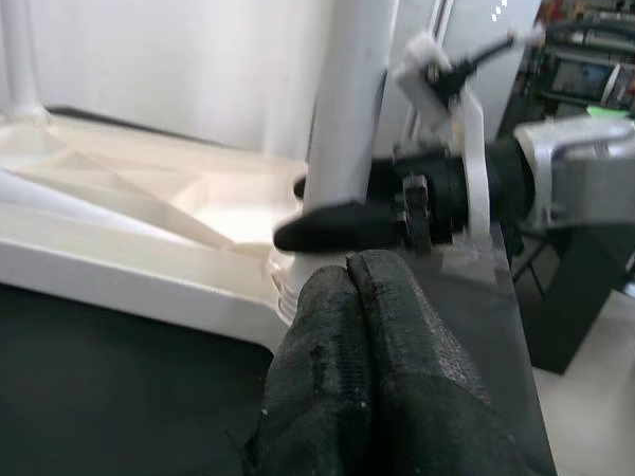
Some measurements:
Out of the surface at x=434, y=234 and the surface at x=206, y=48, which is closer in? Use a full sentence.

Comparing the surface at x=434, y=234 and the surface at x=206, y=48, the smaller distance from the camera belongs to the surface at x=434, y=234.

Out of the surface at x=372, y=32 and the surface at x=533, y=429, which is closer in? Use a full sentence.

Comparing the surface at x=372, y=32 and the surface at x=533, y=429, the smaller distance from the camera belongs to the surface at x=372, y=32.

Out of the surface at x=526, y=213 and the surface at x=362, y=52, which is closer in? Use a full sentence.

Comparing the surface at x=526, y=213 and the surface at x=362, y=52, the smaller distance from the camera belongs to the surface at x=362, y=52.

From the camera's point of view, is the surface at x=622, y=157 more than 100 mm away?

Yep.

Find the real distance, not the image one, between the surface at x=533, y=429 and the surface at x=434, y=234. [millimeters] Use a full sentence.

The vector from the surface at x=533, y=429 to the surface at x=434, y=234 has a length of 126 mm.

